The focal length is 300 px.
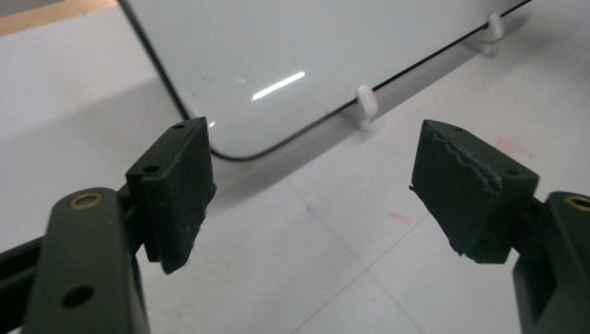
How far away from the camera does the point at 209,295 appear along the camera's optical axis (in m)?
0.163

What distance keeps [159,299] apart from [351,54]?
0.192m

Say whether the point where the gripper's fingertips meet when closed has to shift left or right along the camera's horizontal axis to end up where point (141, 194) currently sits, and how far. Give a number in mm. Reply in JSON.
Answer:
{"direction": "left", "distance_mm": 43}

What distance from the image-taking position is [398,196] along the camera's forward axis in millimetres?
200

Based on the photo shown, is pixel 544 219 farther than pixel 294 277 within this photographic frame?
No

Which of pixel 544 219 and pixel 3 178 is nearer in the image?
pixel 544 219

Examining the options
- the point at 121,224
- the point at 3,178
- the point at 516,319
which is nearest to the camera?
the point at 121,224

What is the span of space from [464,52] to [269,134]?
0.232 meters

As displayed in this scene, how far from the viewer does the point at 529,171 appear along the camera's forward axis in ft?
0.248

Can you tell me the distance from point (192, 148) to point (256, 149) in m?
0.093

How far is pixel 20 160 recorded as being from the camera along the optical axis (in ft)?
0.699

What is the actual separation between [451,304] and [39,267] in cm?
17.9

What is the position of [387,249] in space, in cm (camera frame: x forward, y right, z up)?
(18.0, 5.5, -4.9)

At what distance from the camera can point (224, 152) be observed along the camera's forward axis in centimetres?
17.6

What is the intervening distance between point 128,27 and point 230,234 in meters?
0.269

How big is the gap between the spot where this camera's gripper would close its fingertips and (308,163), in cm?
10.8

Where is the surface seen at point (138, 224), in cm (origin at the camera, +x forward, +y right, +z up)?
(7.7, -4.0, -1.5)

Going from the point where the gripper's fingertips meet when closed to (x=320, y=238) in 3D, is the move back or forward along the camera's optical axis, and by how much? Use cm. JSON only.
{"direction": "forward", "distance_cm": 7.5}

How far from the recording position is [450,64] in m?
0.284

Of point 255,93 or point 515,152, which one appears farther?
point 515,152

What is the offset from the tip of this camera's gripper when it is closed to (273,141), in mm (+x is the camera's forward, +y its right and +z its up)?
(81, -18, 12)

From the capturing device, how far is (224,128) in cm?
17.4

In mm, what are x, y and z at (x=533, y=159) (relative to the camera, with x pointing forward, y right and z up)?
(220, 175, 6)

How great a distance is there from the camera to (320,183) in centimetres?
20.6

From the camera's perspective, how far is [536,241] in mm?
70

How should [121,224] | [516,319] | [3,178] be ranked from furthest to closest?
[3,178]
[516,319]
[121,224]
